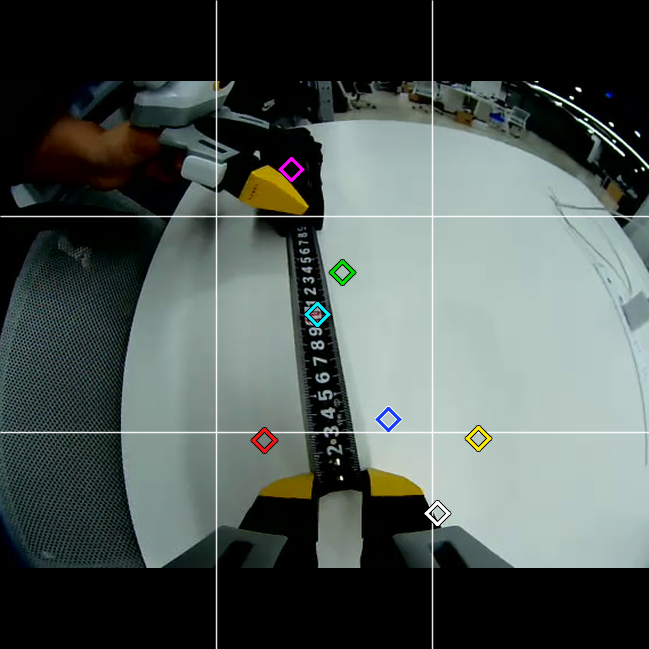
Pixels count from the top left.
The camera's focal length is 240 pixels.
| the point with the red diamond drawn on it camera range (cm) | 12.8 |
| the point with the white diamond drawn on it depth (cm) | 9.5 |
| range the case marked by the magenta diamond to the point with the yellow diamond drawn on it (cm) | 23.8 |
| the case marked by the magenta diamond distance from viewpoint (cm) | 16.9 |
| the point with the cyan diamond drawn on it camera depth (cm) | 13.9 |
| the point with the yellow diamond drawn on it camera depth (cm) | 11.2 |
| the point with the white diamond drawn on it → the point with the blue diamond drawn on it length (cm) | 6.7 |
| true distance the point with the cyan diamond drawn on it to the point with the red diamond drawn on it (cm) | 8.1 |
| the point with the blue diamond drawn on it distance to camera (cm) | 12.5 |
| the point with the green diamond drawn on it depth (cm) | 17.4 |
